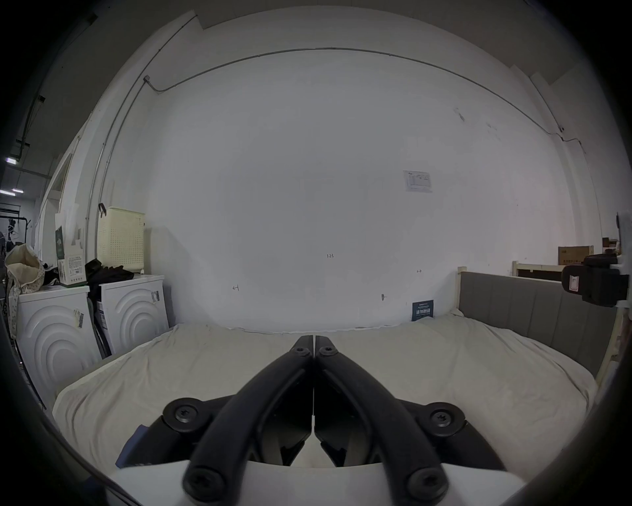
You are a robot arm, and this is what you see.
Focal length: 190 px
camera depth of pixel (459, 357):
55 cm.
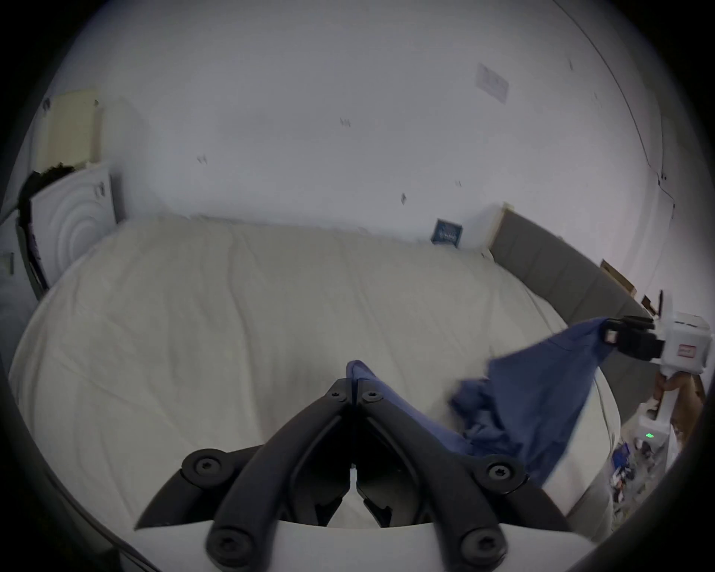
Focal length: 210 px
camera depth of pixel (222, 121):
62 cm.
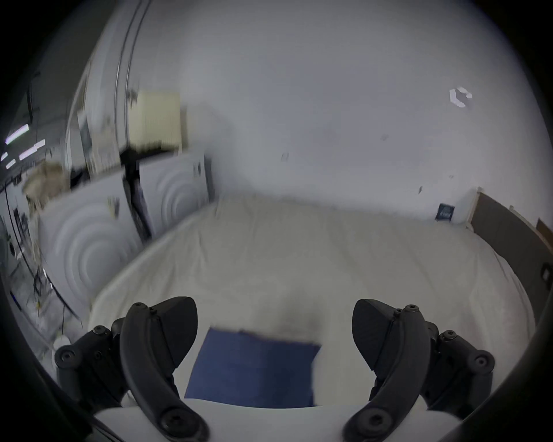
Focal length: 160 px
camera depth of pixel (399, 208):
96 cm.
